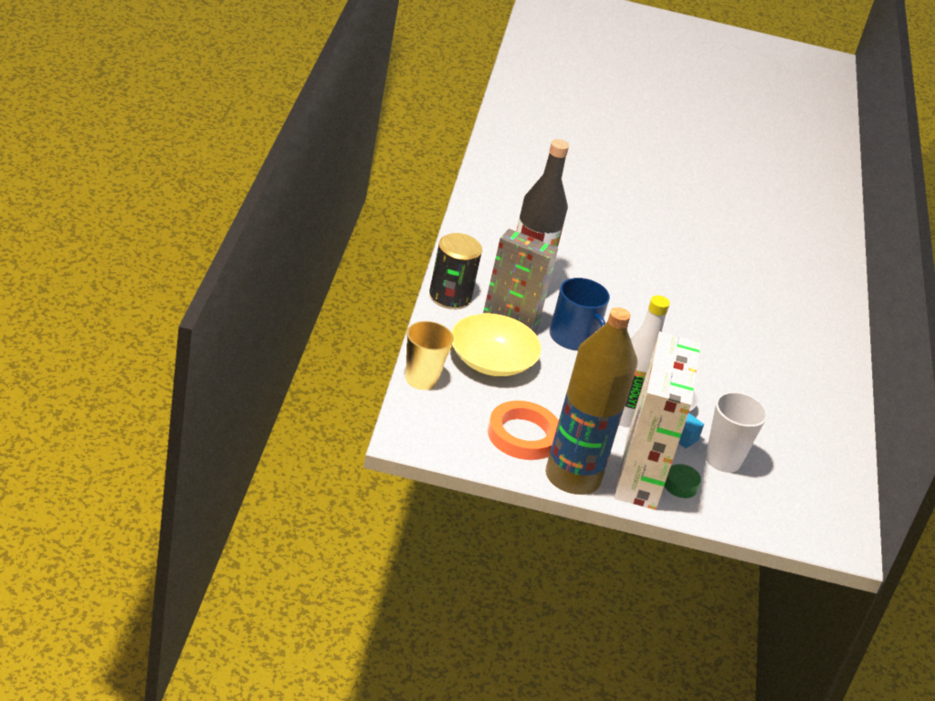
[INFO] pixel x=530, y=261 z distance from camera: 2.73 metres
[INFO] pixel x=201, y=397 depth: 2.63 metres
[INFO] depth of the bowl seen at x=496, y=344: 2.78 metres
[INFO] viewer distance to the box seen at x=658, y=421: 2.43 metres
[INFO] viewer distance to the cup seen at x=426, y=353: 2.60 metres
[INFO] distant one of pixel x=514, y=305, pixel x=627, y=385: Pixel x=514, y=305
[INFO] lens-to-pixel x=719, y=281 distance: 3.05 metres
